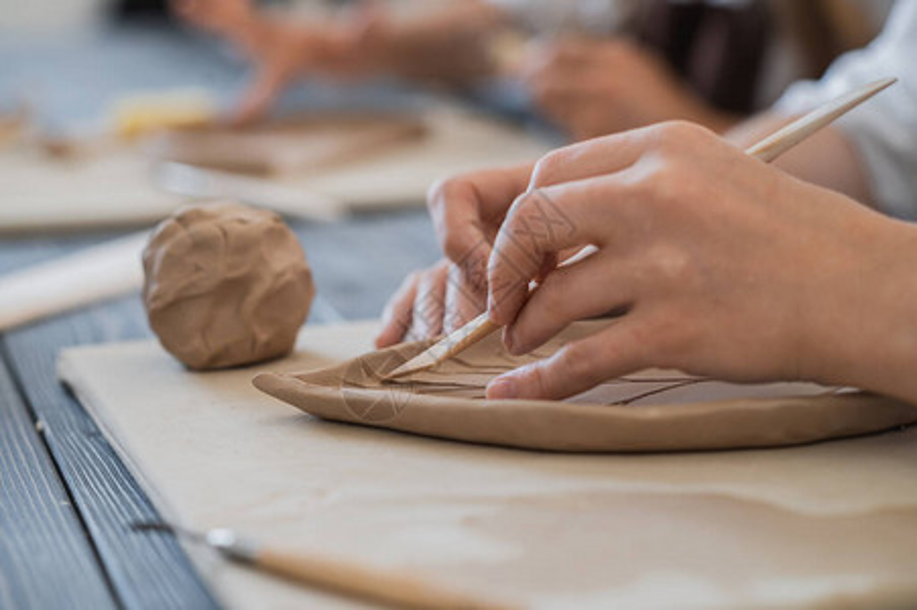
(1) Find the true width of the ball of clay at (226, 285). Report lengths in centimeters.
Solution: Probably around 6.2cm.
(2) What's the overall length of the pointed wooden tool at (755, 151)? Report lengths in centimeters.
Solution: Around 18.9cm long.
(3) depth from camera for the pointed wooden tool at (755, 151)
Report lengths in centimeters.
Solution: Roughly 60.9cm.
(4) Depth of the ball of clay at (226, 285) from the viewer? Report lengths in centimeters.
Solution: Roughly 67.5cm.
